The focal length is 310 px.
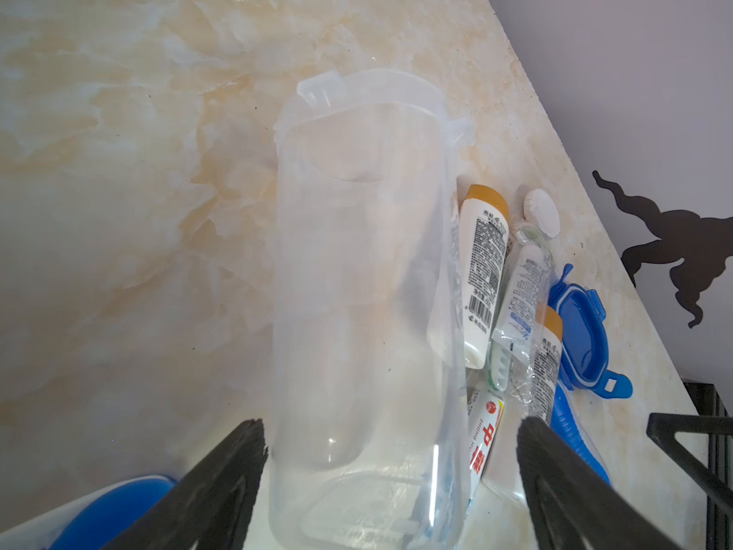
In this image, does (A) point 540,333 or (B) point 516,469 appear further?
(A) point 540,333

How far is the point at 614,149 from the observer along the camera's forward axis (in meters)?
0.39

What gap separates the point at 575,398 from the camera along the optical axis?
0.26m

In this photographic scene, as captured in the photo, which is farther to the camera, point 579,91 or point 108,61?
point 579,91

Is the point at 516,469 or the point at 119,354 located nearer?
the point at 119,354

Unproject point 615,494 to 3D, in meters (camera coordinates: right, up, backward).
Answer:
(0.053, -0.044, -0.063)

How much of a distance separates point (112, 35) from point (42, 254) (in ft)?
0.30

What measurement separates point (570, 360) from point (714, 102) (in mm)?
335

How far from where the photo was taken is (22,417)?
0.10 metres

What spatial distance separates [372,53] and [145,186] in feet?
0.56

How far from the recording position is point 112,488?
109 millimetres

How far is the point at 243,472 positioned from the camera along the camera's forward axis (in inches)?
3.49

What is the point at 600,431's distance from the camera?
0.878 ft

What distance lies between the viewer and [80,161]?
12.2 centimetres

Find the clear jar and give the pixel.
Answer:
[363,285]

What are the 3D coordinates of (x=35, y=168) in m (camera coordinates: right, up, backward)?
(-0.116, 0.035, -0.116)

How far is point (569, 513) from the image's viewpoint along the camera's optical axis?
69mm

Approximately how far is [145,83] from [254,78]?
1.96 inches
